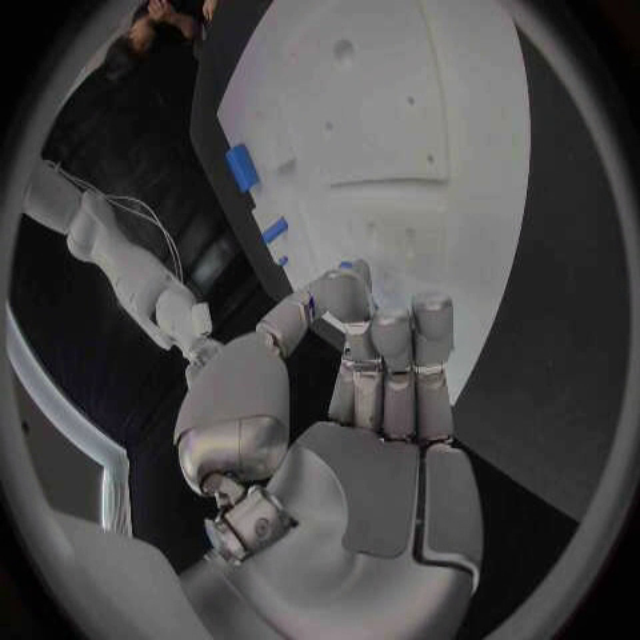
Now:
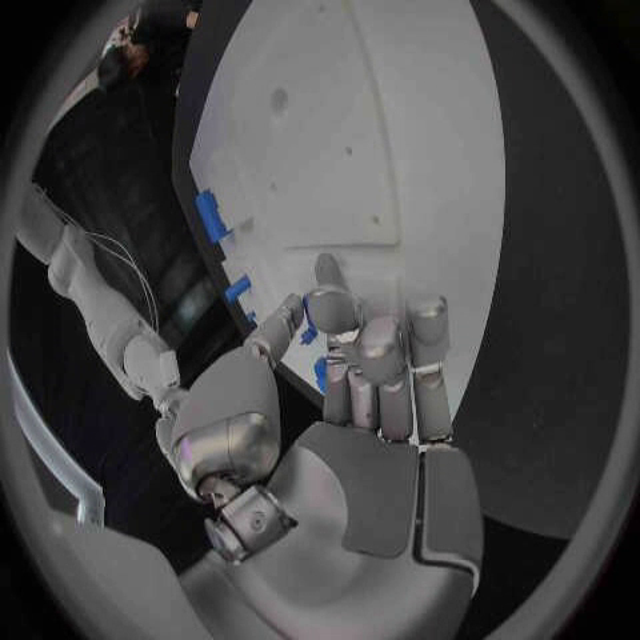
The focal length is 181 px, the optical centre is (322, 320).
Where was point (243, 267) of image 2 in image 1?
[279, 211]
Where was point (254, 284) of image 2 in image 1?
[290, 226]
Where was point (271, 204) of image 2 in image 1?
[320, 143]
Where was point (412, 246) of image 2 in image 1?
[459, 184]
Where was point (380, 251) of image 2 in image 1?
[430, 187]
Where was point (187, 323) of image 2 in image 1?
[207, 283]
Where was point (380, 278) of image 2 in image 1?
[430, 210]
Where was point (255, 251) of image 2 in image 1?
[294, 193]
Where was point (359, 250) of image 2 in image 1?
[410, 185]
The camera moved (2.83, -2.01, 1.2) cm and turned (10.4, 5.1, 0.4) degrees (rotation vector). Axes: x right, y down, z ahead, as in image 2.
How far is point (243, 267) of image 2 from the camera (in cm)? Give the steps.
In image 1: (279, 211)
Lens distortion: too large to triangulate
Depth ~ 25.7 cm
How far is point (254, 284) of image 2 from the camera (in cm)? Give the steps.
In image 1: (290, 226)
Lens distortion: too large to triangulate
Depth ~ 24.4 cm
